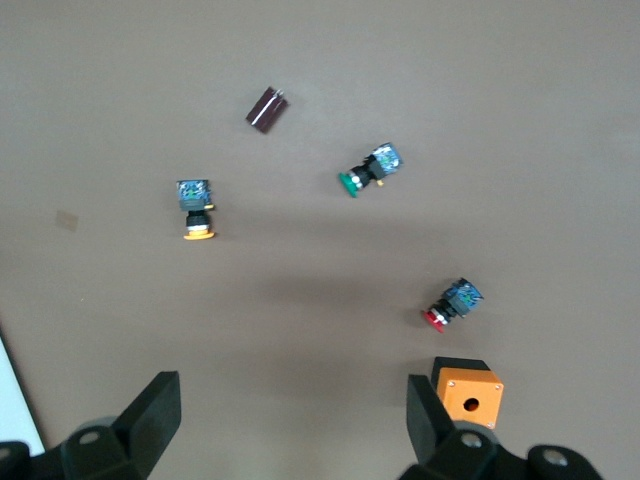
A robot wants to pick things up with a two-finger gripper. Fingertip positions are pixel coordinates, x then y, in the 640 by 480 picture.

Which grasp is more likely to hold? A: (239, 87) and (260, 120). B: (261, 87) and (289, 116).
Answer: B

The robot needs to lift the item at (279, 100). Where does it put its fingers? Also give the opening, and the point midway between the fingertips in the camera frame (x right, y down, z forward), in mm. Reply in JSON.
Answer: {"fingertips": [[252, 97], [283, 124]], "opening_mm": 51, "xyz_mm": [-70, -167, 496]}

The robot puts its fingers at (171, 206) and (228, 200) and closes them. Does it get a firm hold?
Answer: Yes

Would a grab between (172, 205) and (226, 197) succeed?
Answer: Yes

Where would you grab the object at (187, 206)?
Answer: [[179, 211], [221, 204]]

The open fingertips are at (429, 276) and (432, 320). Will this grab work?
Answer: No

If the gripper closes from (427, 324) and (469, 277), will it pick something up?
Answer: Yes

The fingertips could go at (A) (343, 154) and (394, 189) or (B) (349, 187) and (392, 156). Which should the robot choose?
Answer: A

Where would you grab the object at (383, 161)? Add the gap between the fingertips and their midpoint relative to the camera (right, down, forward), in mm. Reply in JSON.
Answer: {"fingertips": [[358, 152], [383, 190]], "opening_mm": 61, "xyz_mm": [64, -92, 511]}

